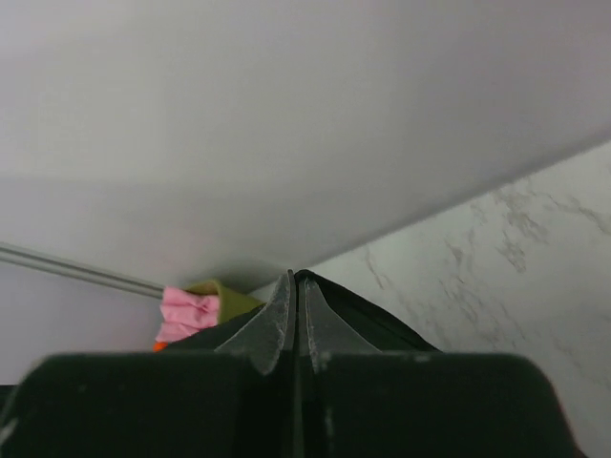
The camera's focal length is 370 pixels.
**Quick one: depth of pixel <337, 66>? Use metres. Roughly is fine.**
Maybe 0.39 metres.

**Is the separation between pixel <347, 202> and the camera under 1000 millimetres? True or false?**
true

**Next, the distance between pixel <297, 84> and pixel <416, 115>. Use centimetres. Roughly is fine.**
Roughly 15 centimetres.

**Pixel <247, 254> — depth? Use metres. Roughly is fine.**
0.79 metres or so.

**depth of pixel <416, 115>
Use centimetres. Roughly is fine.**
45 centimetres, roughly.

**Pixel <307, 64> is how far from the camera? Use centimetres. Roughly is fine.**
39 centimetres, roughly.

